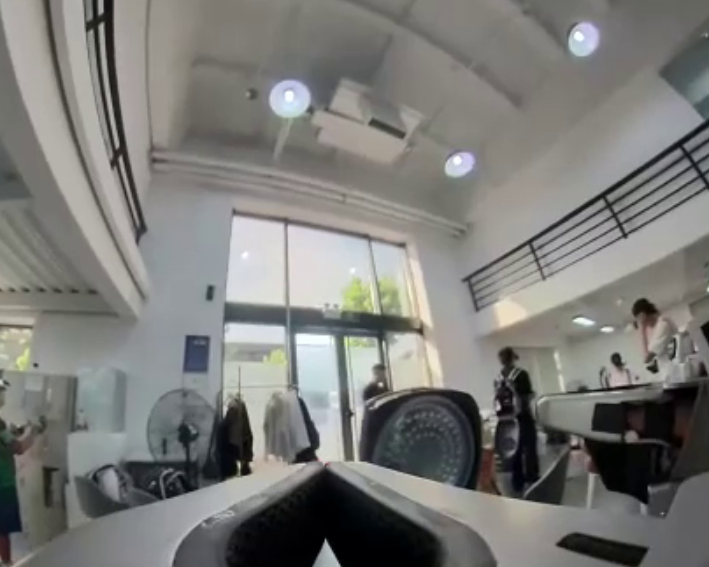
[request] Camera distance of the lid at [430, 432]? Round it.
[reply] 0.43 m
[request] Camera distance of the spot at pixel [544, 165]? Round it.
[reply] 4.34 m
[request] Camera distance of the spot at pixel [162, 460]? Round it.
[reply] 1.82 m
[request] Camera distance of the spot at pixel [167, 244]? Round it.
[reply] 3.12 m
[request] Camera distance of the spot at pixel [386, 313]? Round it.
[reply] 4.73 m
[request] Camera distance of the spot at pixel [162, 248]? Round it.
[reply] 3.06 m
